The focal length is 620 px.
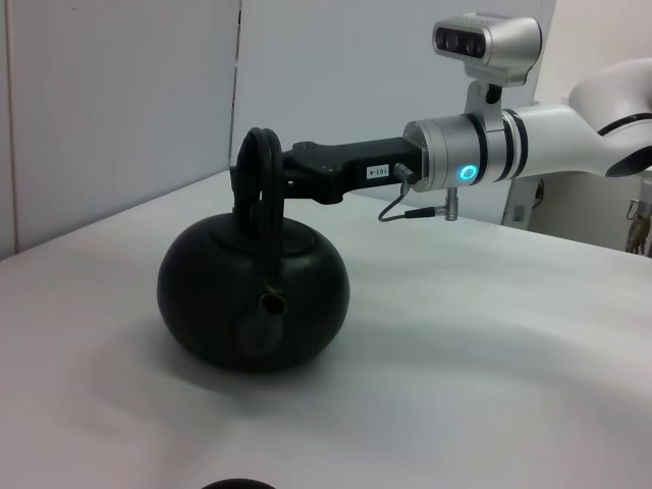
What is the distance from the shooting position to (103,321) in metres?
0.461

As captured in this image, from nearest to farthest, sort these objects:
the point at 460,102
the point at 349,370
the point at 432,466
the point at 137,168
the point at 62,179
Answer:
1. the point at 432,466
2. the point at 349,370
3. the point at 62,179
4. the point at 137,168
5. the point at 460,102

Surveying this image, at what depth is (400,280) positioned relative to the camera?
1.974 feet

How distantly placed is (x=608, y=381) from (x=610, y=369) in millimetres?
21

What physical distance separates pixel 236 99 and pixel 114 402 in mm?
594

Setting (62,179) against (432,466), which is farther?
(62,179)

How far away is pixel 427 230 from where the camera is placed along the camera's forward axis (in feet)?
2.477

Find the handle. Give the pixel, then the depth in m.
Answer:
(263, 173), 0.375 m

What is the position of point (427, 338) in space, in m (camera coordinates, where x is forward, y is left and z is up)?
(0.496, -0.086, -0.073)

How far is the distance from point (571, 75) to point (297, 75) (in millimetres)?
1497

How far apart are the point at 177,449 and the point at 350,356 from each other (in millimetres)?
155

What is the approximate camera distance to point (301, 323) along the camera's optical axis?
388mm

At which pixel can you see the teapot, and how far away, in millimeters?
(256, 300), 376 millimeters

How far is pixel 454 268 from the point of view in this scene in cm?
64.8

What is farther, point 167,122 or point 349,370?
point 167,122

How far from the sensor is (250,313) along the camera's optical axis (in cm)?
37.7

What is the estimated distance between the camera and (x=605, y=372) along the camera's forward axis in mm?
483

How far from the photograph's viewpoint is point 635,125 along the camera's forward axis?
458 millimetres

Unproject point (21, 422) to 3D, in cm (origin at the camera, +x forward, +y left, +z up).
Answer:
(34.8, 16.5, -9.8)
